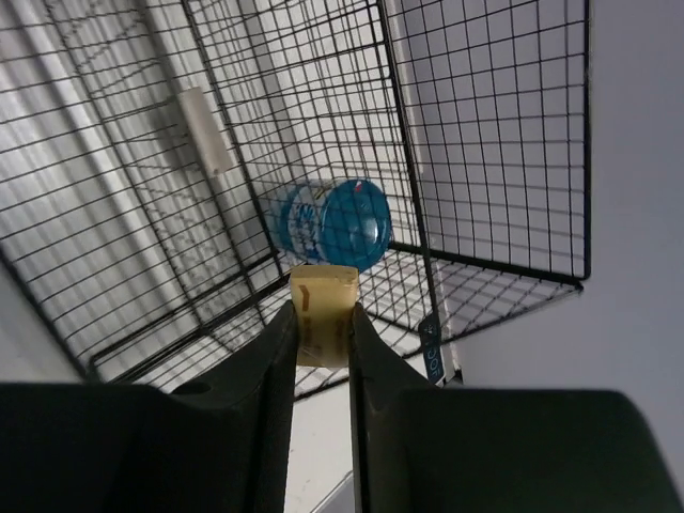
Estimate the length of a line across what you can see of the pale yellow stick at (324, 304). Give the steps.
Actual size ≈ 3.3 cm
Endpoints: (324, 265), (324, 367)
Size in pixels = 367 - 265 = 102 px
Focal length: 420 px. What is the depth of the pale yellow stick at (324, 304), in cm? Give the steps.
Distance = focal length · actual size / size in pixels = 420 · 3.3 / 102 = 13.6 cm
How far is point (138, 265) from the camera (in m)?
0.296
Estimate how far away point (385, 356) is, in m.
0.095
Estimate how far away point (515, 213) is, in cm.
44.7
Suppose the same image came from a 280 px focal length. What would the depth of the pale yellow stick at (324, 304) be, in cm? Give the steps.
Distance = focal length · actual size / size in pixels = 280 · 3.3 / 102 = 9.1 cm
